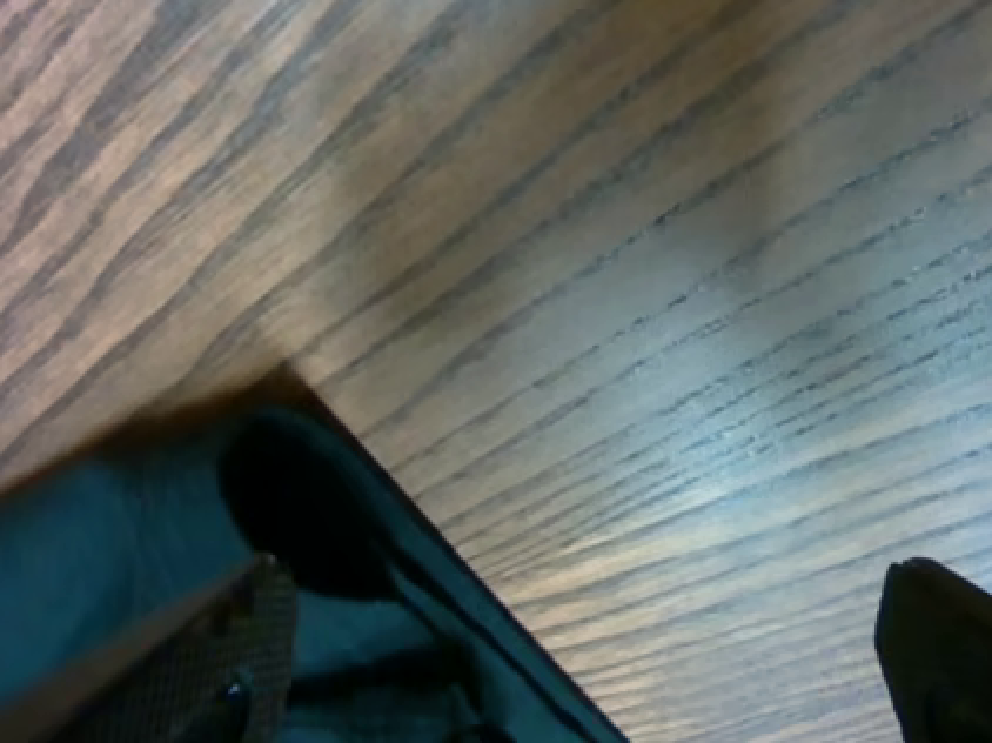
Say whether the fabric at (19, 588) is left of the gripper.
yes
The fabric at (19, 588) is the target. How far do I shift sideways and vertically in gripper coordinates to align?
left 4.7 inches, down 1.8 inches
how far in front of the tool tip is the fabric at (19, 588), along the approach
approximately 1.9 inches
